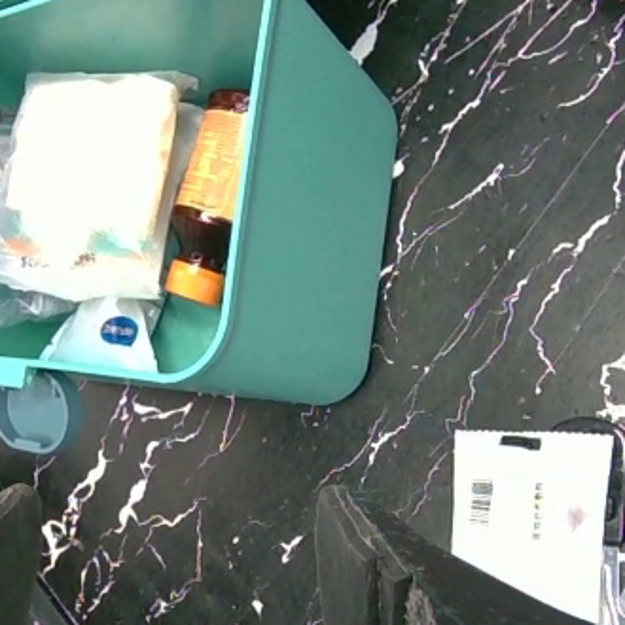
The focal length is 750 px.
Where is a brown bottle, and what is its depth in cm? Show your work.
Pixel: (205, 209)
Opposite edges: (191, 299), (223, 89)
Size in pixels = sqrt((223 - 191)^2 + (299 - 89)^2) = 212 px
True size: about 9.9 cm
Distance from the camera = focal length * true size / size in pixels = 750 * 9.9 / 212 = 35.0 cm
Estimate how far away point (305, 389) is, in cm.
30.8
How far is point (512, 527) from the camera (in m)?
0.293
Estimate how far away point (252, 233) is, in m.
0.247
